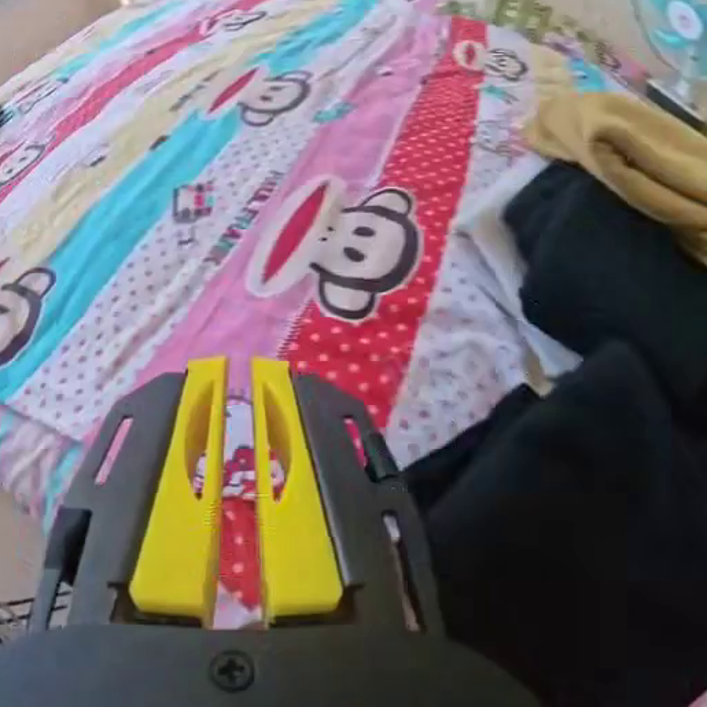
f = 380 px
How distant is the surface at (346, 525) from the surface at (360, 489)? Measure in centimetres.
1.0 cm.

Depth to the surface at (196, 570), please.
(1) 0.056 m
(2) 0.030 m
1

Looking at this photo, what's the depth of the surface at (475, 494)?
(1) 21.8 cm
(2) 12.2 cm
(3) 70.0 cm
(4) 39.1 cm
1

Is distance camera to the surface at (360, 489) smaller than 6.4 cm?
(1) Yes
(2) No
2

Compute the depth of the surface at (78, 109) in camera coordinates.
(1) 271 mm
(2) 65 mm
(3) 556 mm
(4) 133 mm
3

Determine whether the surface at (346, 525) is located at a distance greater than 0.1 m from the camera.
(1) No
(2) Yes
1

